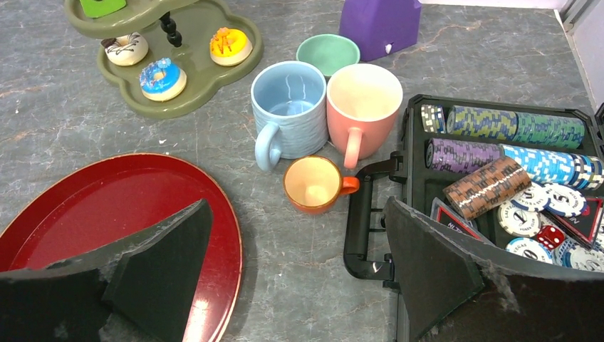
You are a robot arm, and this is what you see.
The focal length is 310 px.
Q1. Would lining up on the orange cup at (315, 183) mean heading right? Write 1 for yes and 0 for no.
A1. 1

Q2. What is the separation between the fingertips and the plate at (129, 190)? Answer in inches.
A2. about 13.5in

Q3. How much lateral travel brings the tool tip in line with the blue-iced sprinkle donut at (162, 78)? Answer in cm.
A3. left by 20.7cm

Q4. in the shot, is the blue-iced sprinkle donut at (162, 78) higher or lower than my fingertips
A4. higher

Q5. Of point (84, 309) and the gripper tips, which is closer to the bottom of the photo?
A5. point (84, 309)

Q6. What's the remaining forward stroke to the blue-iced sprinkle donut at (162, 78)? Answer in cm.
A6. about 32.2cm

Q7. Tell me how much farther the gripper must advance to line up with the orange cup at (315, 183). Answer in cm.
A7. about 13.2cm

